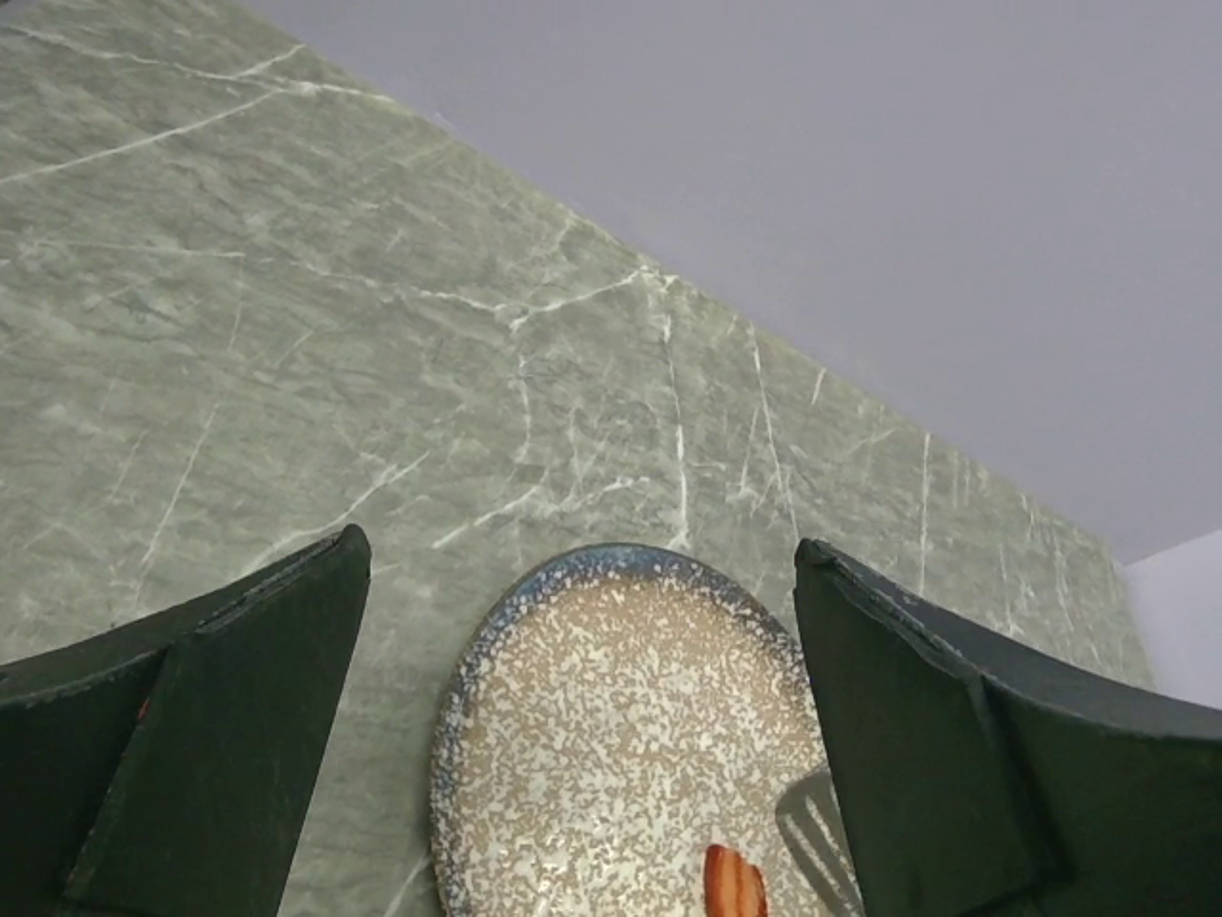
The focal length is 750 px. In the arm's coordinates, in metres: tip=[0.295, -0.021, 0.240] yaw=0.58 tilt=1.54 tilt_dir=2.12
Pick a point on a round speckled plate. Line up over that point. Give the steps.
Round speckled plate: at (625, 726)
Spot straight below the gripper: (286, 787)
Gap right in the image ≈ 0.160 m
Gap up in the image ≈ 0.051 m
Image right, in the arm's axes = (cos(yaw), sin(yaw)) = (cos(0.58), sin(0.58)) = (0.836, 0.548)
Image up, in the arm's axes = (-sin(yaw), cos(yaw)) = (-0.548, 0.836)
Move = gap right × image right + gap up × image up = 0.160 × (0.836, 0.548) + 0.051 × (-0.548, 0.836) = (0.106, 0.130) m
Goal = tip + move = (0.295, -0.021) + (0.106, 0.130) = (0.401, 0.109) m
Length of the move = √(0.106² + 0.130²) = 0.168 m
Lined up to begin with (within 0.02 m)? 0.168 ≥ 0.02, so no
